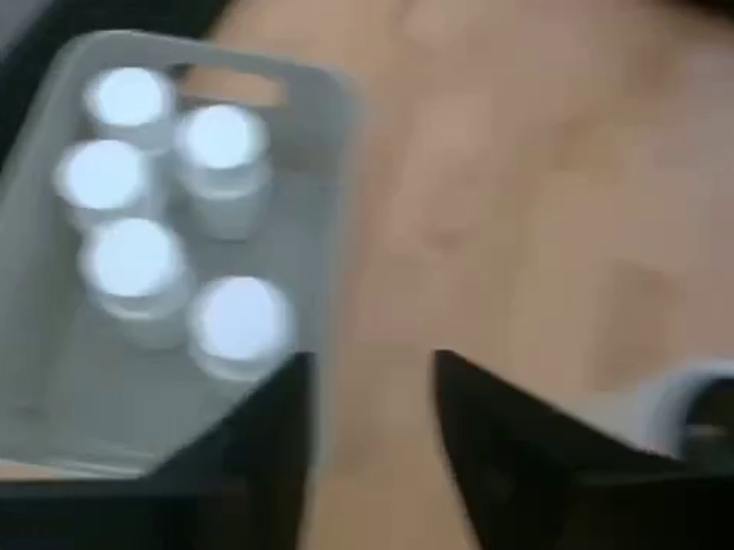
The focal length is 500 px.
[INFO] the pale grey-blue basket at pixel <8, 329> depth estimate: 19 centimetres
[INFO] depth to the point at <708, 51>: 43 centimetres
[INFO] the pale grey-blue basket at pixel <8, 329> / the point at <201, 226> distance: 11 centimetres
